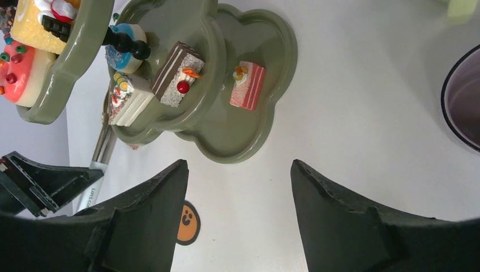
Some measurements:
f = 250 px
The blue-and-white round toy sweet would end up on which side, right or left, if the picture were turned through 180°?
Right.
Judging by the camera image, is 'the gripper is not to the left of the blue-and-white round toy sweet' false or true?
True.
